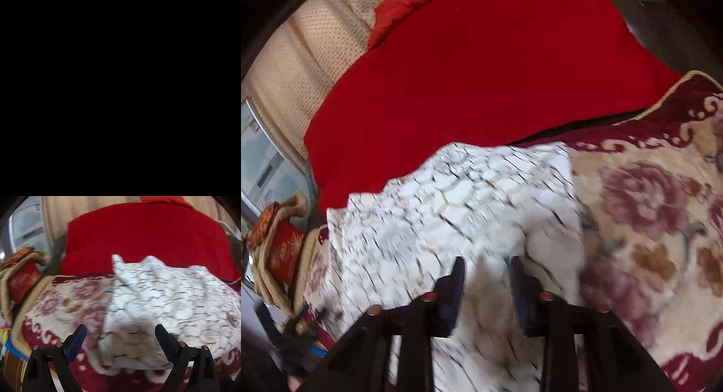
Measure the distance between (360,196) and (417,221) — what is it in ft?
0.697

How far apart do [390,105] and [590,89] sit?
0.522m

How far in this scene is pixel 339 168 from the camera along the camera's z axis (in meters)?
0.565

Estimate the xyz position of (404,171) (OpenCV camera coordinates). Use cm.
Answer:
(-22.1, -11.1, 47.2)

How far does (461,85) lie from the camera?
36.5cm

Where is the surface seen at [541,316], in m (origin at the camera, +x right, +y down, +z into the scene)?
(0.025, 0.046, 0.070)

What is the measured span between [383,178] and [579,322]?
22.60 inches

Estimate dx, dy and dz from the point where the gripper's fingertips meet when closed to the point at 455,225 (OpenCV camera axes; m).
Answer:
(-0.033, -0.021, 0.076)

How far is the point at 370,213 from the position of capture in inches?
11.33

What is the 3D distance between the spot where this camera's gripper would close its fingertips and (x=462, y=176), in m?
0.144

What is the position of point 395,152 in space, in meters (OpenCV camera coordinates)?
(-0.253, -0.167, 0.464)

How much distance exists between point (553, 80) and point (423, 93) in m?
0.320

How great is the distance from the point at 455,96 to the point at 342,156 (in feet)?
1.666

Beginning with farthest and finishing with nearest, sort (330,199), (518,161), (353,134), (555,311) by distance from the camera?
1. (330,199)
2. (353,134)
3. (518,161)
4. (555,311)

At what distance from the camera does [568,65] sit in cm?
27.7

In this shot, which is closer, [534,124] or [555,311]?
[555,311]

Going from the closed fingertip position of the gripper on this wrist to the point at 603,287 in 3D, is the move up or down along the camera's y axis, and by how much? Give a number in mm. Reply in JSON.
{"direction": "down", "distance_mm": 40}

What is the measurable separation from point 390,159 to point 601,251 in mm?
541

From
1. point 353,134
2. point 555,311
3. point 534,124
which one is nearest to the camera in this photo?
point 555,311

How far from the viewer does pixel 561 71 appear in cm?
29.3

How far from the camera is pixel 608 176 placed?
0.737 feet

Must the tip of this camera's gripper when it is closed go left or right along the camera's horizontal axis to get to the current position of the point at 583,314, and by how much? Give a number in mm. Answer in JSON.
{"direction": "right", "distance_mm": 45}

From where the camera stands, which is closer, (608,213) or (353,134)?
(608,213)

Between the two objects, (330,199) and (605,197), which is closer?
(605,197)

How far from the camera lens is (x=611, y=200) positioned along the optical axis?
200 millimetres

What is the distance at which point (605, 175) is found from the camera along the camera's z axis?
0.745ft

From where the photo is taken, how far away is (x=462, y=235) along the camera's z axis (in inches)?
7.57
